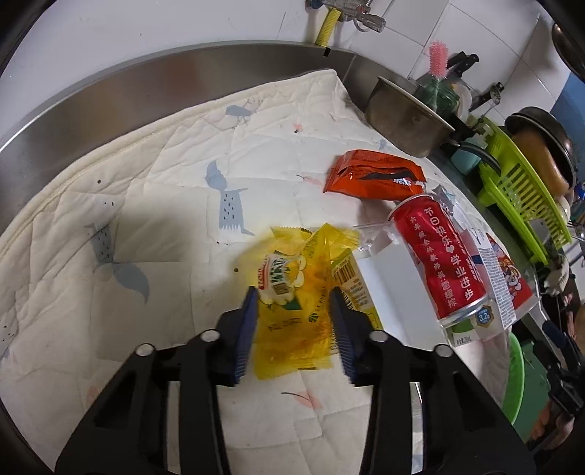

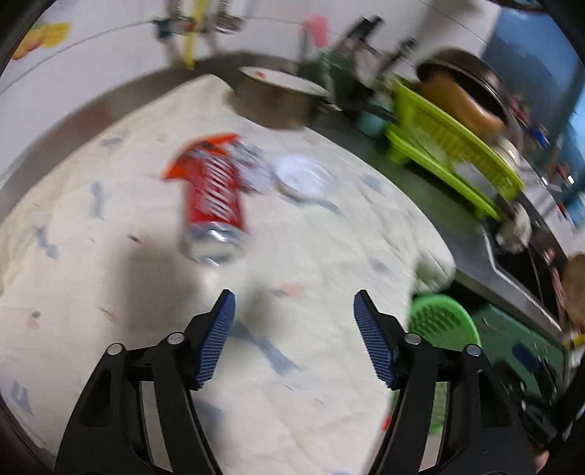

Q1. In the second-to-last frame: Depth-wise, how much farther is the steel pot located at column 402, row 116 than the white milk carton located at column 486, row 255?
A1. 6.4 inches

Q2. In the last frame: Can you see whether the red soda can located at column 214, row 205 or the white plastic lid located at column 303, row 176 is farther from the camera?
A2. the white plastic lid

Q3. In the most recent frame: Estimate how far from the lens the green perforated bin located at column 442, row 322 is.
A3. 15.5 inches

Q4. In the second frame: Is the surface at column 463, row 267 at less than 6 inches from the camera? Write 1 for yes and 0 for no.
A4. 0

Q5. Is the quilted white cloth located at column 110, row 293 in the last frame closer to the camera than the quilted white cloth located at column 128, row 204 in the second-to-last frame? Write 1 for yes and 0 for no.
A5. 0

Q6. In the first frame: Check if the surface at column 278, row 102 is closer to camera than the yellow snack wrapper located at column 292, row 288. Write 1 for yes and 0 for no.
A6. 0

